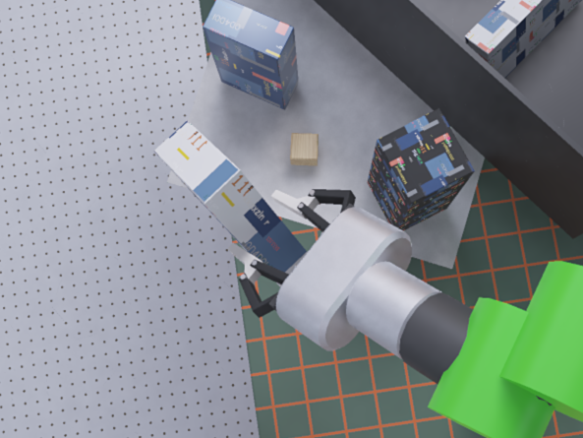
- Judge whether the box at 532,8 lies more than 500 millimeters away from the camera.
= Yes.
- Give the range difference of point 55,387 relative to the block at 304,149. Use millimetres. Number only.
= 887
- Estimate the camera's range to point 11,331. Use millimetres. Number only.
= 1988
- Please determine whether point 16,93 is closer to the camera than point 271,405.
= No.
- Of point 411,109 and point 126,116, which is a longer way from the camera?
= point 126,116
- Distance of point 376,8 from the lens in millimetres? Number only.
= 995
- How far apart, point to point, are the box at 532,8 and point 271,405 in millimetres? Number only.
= 545
